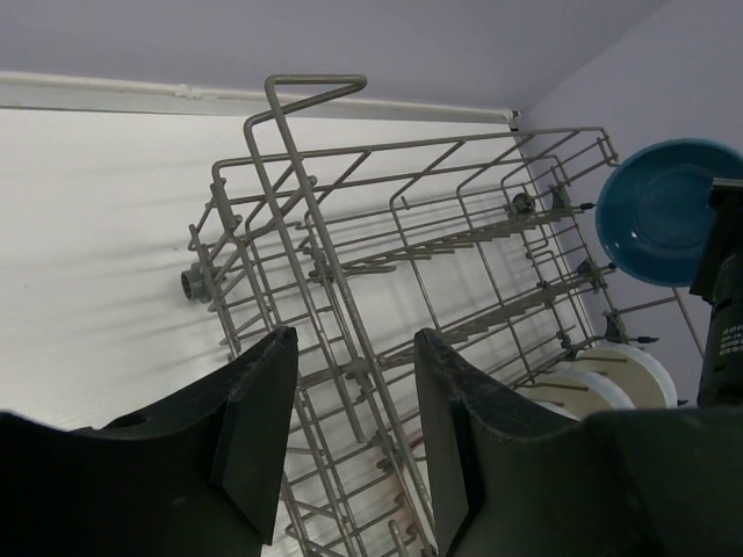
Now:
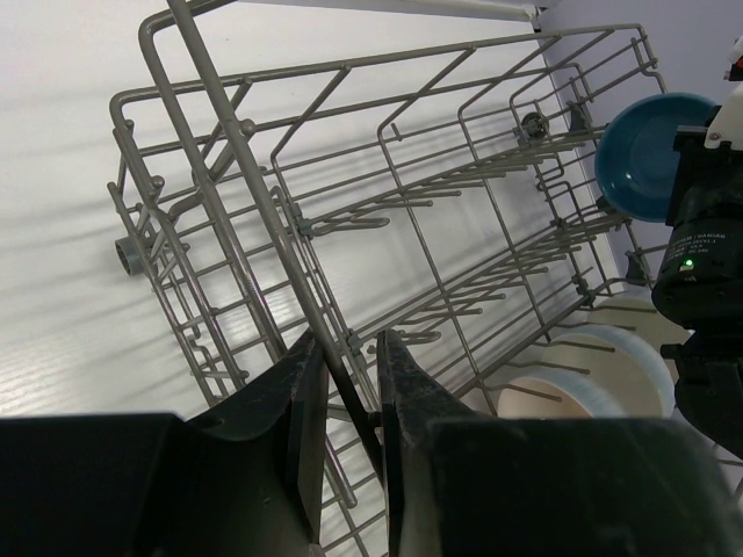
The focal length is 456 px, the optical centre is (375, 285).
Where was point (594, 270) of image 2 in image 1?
[577, 328]
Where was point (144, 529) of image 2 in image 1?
on the gripper
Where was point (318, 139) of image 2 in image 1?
[340, 206]
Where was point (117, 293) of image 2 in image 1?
[178, 314]
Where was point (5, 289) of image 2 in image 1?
[96, 305]
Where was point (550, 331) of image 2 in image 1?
[536, 377]
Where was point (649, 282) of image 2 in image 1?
[626, 339]
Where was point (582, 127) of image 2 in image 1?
[561, 206]
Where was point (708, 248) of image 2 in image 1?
moved
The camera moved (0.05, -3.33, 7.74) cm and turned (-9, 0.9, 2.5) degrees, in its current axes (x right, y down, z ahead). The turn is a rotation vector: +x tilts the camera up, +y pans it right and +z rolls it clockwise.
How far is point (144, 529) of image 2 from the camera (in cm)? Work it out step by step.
Match in image 1: it moves with the camera, so can't triangulate
Estimated depth ≈ 3.2 cm
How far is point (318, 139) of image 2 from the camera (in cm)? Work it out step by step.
Match in image 1: (340, 206)
Lens distortion: small
With the camera's turn undone = (340, 206) rotated by (9, -0.9, -2.5) degrees = (326, 131)
Disparity in x = 326 - 318 = 8 px, too small to triangulate
Estimated depth ≈ 40.8 cm
